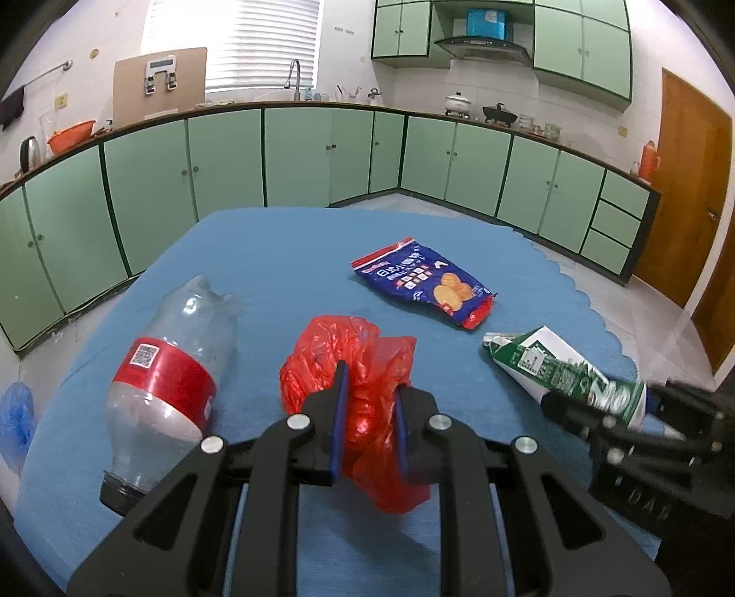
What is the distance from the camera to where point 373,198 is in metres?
2.23

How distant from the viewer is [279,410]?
15.8 centimetres

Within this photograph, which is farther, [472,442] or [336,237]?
[336,237]

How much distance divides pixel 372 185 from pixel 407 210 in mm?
378

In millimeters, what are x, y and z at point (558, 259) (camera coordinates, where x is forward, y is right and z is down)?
(1625, 1303, -288)

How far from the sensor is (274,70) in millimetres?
1456

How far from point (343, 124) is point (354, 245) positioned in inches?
66.81

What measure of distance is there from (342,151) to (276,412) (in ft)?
6.29

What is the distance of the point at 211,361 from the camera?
0.14m

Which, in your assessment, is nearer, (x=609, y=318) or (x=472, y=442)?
(x=472, y=442)

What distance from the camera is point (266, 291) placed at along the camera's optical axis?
0.836ft

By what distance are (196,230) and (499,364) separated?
0.43 meters

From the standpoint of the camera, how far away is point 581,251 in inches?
63.15

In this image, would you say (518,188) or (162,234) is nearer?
(162,234)

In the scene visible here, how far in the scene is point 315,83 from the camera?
1.77 metres

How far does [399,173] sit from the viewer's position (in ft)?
7.67

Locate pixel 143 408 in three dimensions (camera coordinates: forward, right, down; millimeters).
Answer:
(89, -102, 48)

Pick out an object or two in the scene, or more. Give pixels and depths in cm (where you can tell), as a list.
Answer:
- blue snack bag (427, 285): 24.9 cm
- blue-covered table (276, 257): 30.6 cm
- blue plastic bag (16, 413)
- crumpled red plastic bag (340, 354): 12.1 cm
- empty clear bottle (170, 368)
